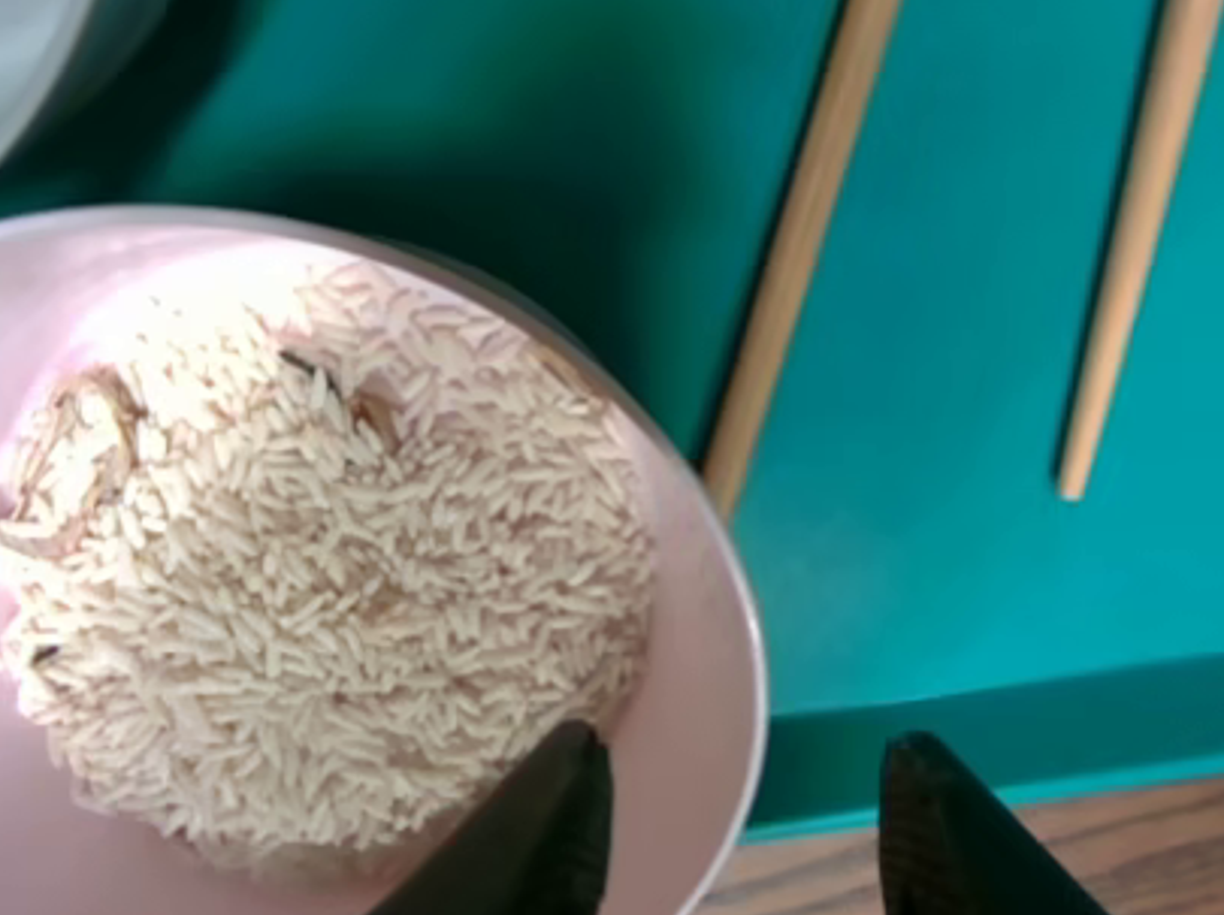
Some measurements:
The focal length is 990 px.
true width of the rice: 9.2 cm
camera-to-rice distance: 14.3 cm
